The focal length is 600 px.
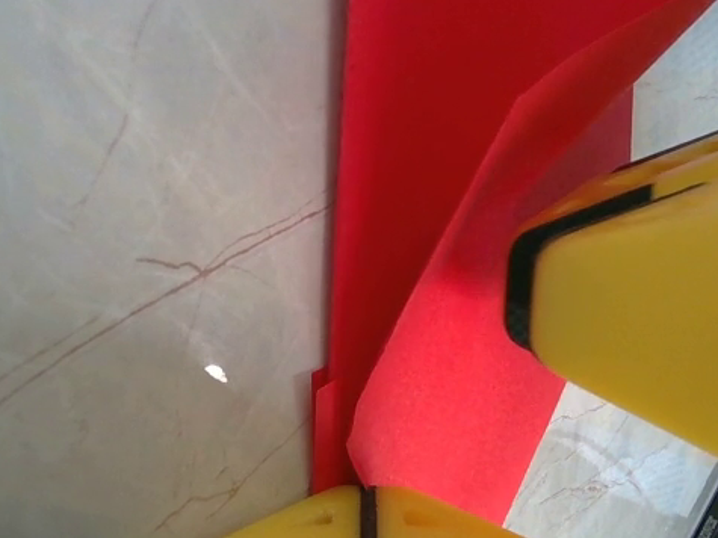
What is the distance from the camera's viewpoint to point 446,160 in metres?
0.090

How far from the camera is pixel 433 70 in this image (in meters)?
0.085

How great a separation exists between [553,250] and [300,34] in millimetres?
38

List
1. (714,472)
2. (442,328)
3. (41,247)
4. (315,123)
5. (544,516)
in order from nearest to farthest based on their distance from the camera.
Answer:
(41,247) < (315,123) < (442,328) < (544,516) < (714,472)

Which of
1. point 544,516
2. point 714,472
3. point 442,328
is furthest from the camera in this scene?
point 714,472

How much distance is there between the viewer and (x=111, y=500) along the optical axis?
0.062m

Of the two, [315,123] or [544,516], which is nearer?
[315,123]

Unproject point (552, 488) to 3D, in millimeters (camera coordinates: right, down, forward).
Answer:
(54, 61, 160)

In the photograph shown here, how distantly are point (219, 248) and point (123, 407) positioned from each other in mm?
20

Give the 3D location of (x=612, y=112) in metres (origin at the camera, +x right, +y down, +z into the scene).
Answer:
(0.059, -0.036, 0.137)

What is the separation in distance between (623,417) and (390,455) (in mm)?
133

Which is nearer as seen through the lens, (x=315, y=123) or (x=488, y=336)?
(x=315, y=123)

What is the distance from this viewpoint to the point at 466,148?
9.2cm

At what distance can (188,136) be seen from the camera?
0.061 metres

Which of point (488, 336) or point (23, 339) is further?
point (488, 336)

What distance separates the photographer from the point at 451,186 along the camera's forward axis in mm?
92

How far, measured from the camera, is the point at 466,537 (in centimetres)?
7.1

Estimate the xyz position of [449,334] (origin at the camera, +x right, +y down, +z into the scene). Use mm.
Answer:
(16, 12, 103)

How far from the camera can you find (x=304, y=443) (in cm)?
8.3

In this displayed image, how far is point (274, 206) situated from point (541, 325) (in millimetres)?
35

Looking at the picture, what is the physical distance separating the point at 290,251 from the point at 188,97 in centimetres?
2.2

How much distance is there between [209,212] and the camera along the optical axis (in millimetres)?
65
